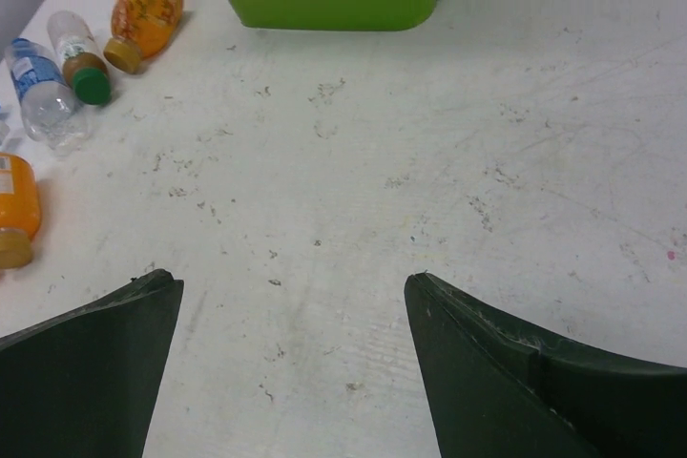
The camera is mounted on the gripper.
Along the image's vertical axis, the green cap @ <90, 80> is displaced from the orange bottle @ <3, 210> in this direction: up.
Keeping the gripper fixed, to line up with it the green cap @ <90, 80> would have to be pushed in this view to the right.
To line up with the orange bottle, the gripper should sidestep left.
